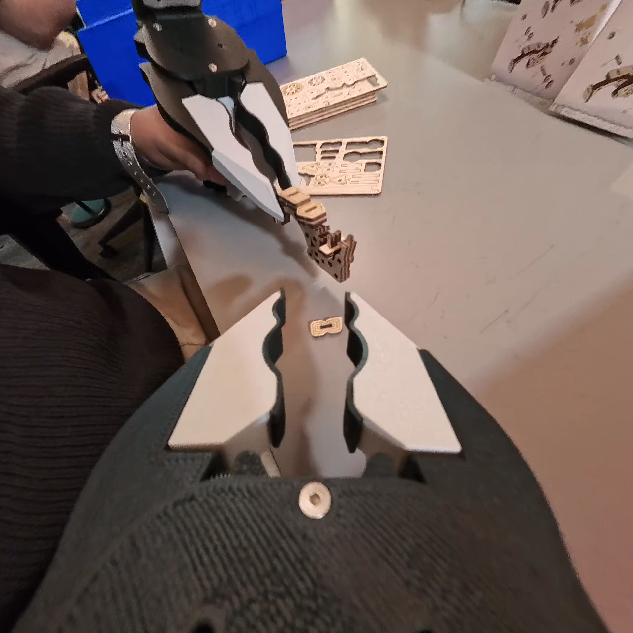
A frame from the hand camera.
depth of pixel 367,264 About 221 millimeters.
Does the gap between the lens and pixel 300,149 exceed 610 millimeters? No.
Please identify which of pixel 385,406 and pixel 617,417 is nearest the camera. Pixel 385,406.
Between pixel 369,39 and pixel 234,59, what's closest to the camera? Pixel 234,59.
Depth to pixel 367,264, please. About 221 millimeters.
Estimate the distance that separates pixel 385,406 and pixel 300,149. About 330 millimeters.
